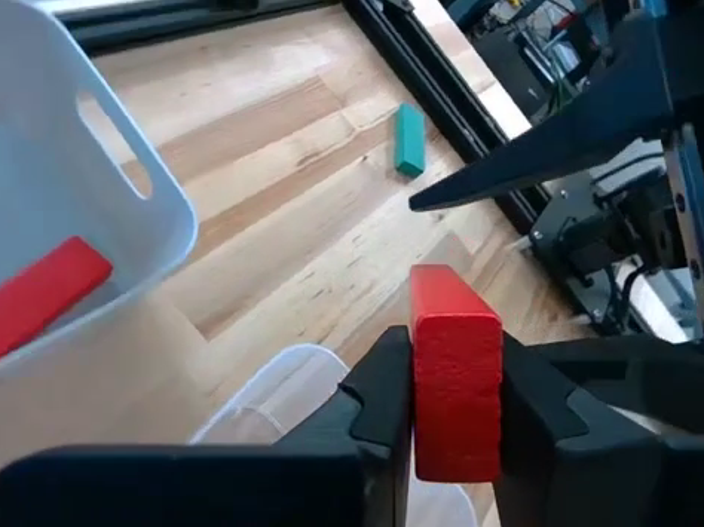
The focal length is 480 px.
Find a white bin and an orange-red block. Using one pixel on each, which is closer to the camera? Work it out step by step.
White bin: pixel (28, 187), depth ≈ 24.4 cm
Orange-red block: pixel (456, 325), depth ≈ 8.0 cm
Compare the depths: 8.0 < 24.4
Closer: orange-red block
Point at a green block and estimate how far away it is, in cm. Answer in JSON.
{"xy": [410, 122], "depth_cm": 45.6}
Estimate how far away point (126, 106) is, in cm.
29.9
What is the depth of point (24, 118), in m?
0.24
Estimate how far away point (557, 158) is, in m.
0.15
